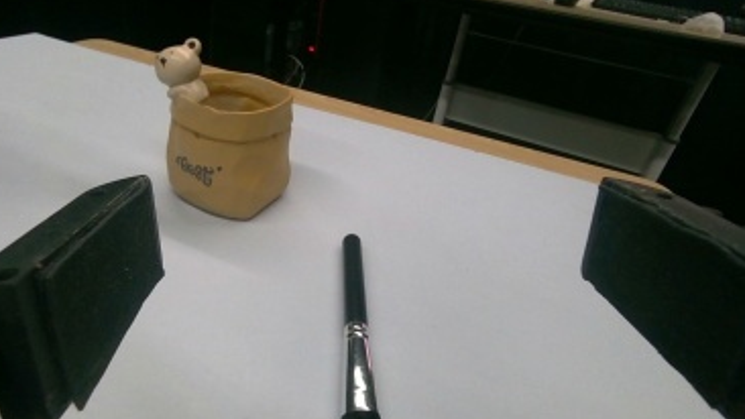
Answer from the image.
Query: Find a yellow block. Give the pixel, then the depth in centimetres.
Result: I don't see any yellow block in this image.
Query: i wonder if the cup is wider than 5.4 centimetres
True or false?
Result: True
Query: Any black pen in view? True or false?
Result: True
